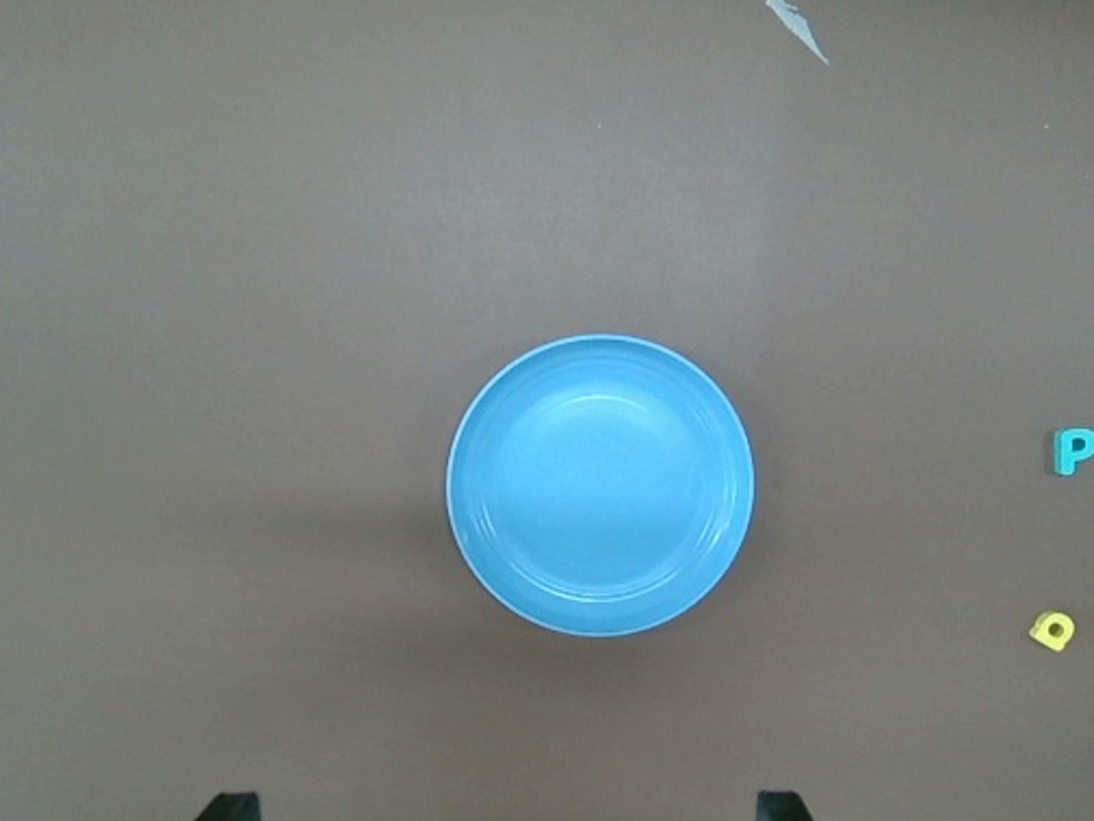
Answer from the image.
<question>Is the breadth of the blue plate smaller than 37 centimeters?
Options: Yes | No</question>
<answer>Yes</answer>
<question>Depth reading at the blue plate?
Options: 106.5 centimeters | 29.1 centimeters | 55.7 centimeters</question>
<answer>55.7 centimeters</answer>
